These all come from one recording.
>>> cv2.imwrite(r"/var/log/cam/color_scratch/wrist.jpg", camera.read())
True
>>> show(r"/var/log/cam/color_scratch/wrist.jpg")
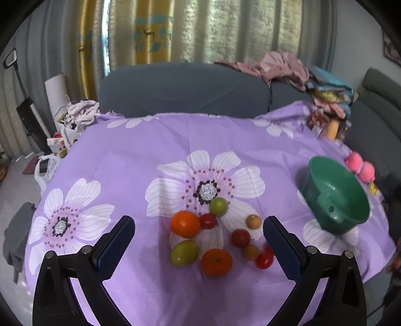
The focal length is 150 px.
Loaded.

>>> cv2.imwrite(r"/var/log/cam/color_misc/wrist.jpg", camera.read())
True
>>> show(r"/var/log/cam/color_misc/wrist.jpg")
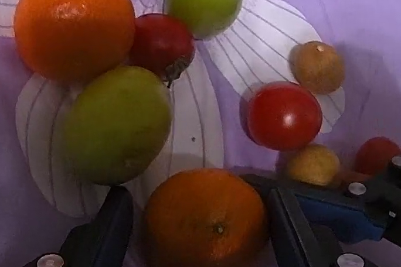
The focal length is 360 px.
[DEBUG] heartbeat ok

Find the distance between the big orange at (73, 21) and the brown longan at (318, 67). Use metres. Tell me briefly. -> Somewhere around 0.113 m.
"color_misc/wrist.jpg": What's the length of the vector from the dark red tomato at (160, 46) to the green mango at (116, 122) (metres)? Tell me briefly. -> Close to 0.043 m.
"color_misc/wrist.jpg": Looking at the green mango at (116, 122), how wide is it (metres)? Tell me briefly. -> About 0.042 m, judging by the image.
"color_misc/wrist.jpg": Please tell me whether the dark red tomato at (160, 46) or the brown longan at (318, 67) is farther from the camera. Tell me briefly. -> That would be the brown longan.
